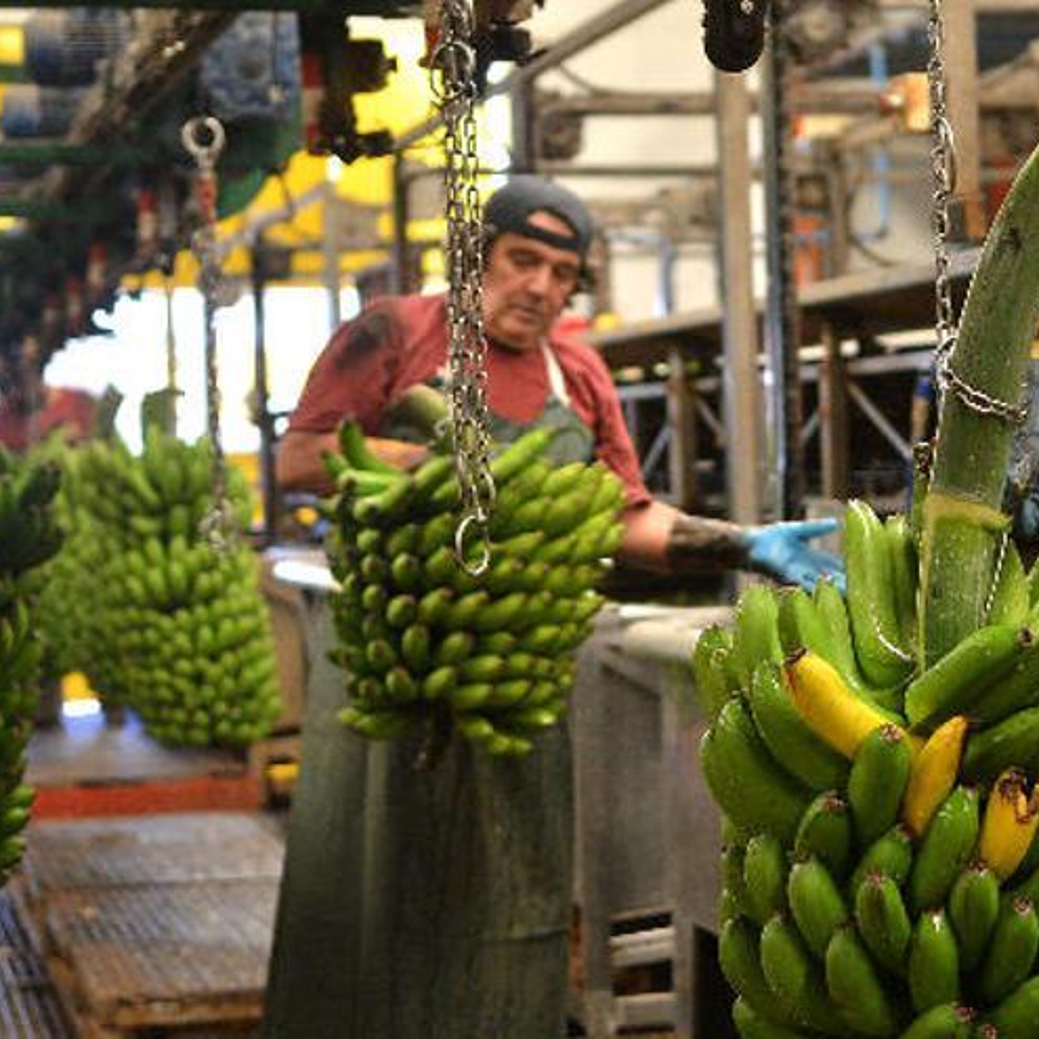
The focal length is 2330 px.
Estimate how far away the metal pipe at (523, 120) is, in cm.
877.3
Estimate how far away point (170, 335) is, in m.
7.37
